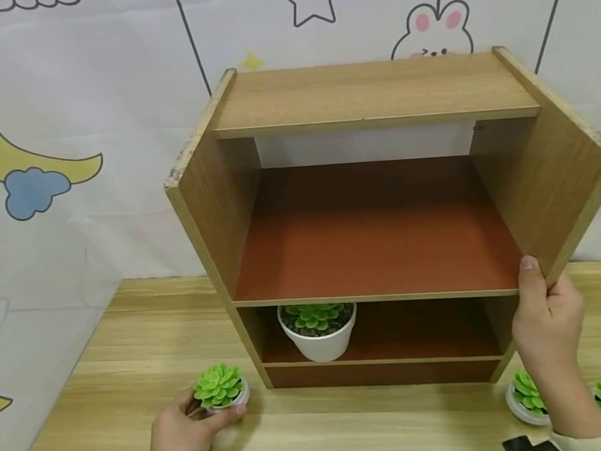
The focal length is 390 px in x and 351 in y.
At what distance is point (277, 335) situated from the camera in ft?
1.626

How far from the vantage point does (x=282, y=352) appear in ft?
1.638

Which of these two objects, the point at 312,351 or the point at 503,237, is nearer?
the point at 503,237

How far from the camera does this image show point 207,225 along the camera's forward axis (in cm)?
34.1

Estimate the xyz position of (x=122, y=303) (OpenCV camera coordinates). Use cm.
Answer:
(-31.8, 15.6, 71.4)

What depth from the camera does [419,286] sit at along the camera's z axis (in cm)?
38.8

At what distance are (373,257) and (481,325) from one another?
8.51 inches

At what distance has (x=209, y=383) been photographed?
49.4 centimetres

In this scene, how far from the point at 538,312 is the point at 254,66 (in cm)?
42.5

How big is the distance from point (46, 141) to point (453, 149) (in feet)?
1.838

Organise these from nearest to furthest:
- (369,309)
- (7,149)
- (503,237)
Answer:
(503,237), (369,309), (7,149)

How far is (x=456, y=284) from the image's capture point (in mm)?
384

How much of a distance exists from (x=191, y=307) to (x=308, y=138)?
1.276 ft

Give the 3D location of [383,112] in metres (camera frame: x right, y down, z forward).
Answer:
(0.078, -0.118, 0.365)

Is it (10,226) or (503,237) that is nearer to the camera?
(503,237)

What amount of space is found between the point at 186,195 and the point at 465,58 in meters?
0.359

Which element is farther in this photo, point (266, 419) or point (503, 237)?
point (266, 419)

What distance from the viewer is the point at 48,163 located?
586 mm

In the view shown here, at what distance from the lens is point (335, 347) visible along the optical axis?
49.2 cm

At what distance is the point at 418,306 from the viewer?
502mm

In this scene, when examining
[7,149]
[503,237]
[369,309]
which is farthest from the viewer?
[7,149]

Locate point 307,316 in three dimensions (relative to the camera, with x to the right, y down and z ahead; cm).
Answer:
(0.8, 11.1, 42.6)

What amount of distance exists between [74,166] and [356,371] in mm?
512
